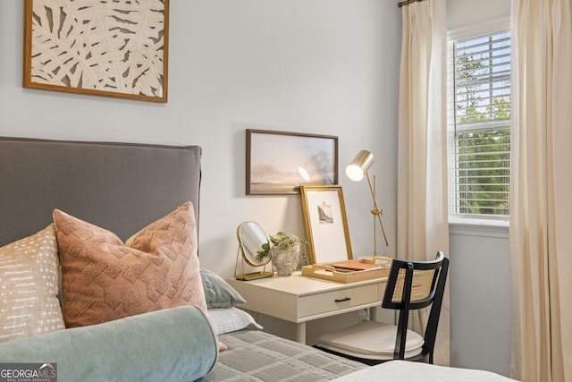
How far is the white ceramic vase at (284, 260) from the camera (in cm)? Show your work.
Edge pixels: (290, 247), (290, 275)
Physical size ≈ 15.2 cm
Size in pixels = 275 - 247 = 28 px
Focal length ≈ 510 px
Depth = focal length × physical size / size in pixels = 510 × 15.2 / 28 = 276.9 cm
